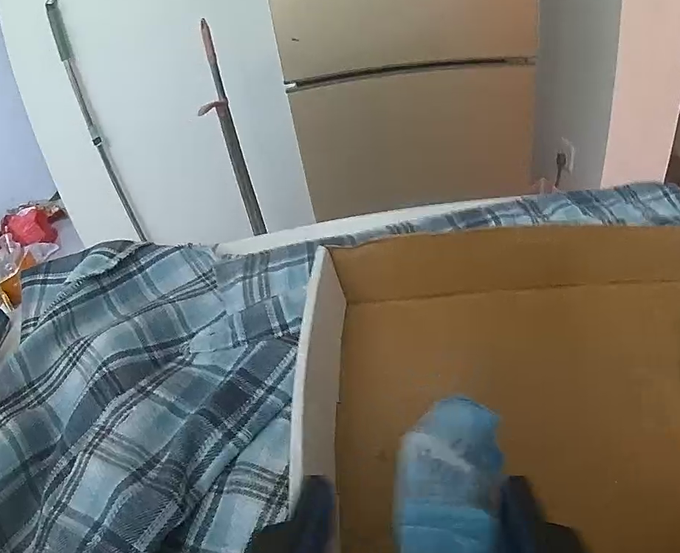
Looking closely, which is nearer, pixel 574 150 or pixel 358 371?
pixel 358 371

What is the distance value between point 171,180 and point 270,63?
0.511m

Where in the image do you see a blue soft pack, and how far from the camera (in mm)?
(451,522), 78 mm

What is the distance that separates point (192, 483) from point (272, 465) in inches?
1.46

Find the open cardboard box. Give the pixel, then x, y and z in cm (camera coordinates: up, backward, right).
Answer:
(520, 284), at (-0.2, -23.6, 9.8)

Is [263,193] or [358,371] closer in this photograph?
[358,371]

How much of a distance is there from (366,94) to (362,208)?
27.3cm

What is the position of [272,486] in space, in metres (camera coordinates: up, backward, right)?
(-0.085, -0.173, -0.031)

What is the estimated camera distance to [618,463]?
0.488 feet

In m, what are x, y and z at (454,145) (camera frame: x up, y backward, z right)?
(0.296, -0.949, 0.238)

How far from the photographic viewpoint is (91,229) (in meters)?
1.545

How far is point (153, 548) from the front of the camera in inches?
5.65

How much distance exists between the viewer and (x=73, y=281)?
26.6 cm

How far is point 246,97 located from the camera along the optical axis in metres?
1.341

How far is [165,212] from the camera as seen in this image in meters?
1.549

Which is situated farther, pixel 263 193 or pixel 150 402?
pixel 263 193

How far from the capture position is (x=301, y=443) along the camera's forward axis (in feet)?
0.458

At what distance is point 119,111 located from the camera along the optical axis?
1.310 metres

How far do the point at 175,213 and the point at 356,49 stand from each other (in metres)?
0.977
